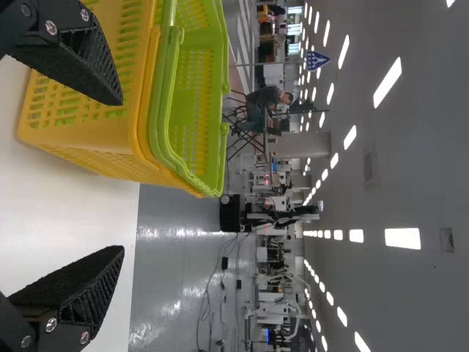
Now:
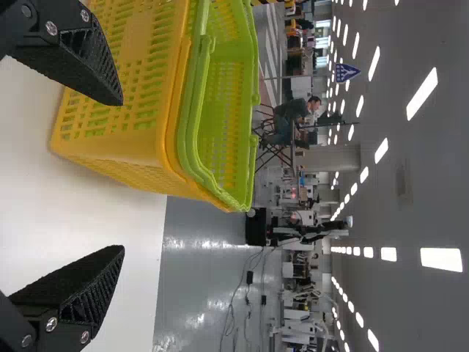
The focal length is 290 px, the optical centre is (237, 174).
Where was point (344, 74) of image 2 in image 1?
[315, 62]
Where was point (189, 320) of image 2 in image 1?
[165, 307]
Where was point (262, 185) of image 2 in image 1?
[236, 173]
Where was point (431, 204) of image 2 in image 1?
[395, 187]
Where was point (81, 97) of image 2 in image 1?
[50, 85]
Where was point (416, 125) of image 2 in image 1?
[383, 113]
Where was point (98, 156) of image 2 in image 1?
[69, 145]
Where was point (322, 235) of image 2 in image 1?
[295, 219]
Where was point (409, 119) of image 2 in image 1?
[375, 107]
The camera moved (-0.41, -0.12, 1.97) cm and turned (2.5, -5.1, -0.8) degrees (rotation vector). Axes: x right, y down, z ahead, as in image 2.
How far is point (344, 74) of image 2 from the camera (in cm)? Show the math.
Match in image 1: (315, 62)
Lens distortion: small
Without the rotation = (315, 62) rotated by (-2.5, 5.1, 0.8) degrees = (343, 75)
Parallax in x = 343 − 344 = -1 px, too small to triangulate
Estimated depth ≈ 585.6 cm
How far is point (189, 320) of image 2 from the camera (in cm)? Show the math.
Match in image 1: (165, 307)
Lens distortion: small
Without the rotation = (165, 307) rotated by (-2.5, 5.1, 0.8) degrees = (189, 319)
Parallax in y = 319 − 320 = -1 px, too small to triangulate
Estimated depth ≈ 246.2 cm
